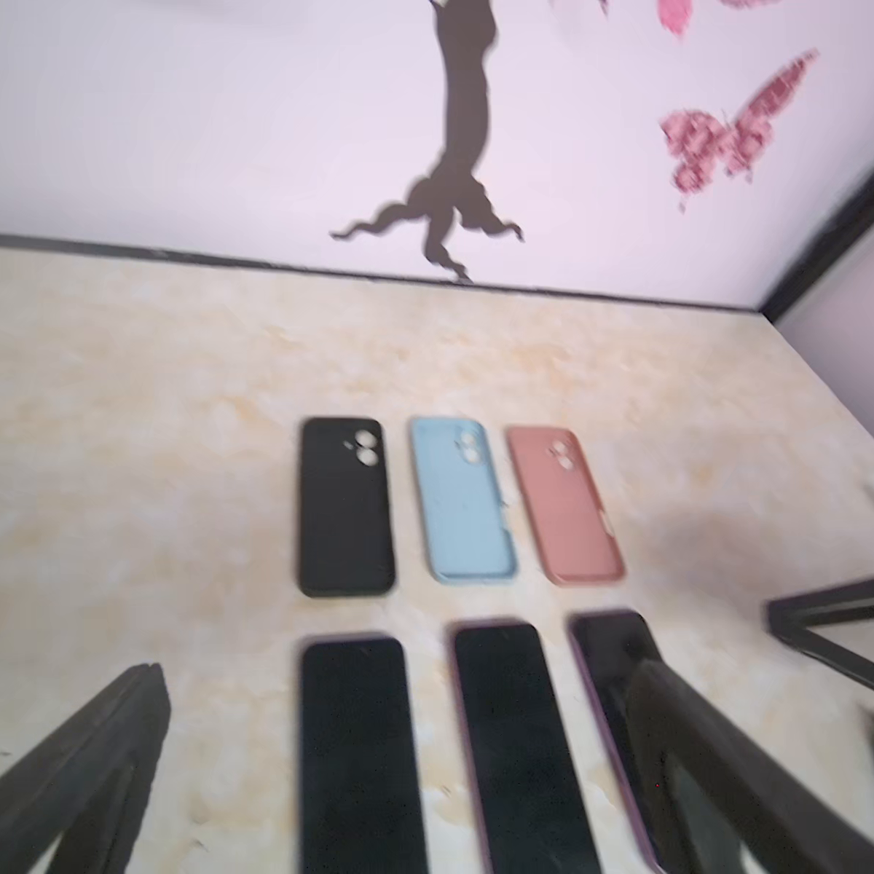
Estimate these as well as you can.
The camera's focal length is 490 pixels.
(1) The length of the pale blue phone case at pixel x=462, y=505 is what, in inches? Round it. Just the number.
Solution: 6
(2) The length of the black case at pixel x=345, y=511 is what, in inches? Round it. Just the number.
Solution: 6
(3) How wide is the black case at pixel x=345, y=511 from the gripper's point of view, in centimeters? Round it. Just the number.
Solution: 7
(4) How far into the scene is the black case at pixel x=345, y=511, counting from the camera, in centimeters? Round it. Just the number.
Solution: 39
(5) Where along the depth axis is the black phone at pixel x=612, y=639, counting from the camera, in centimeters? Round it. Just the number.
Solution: 38
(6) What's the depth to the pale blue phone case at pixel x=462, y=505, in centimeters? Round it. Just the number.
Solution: 42
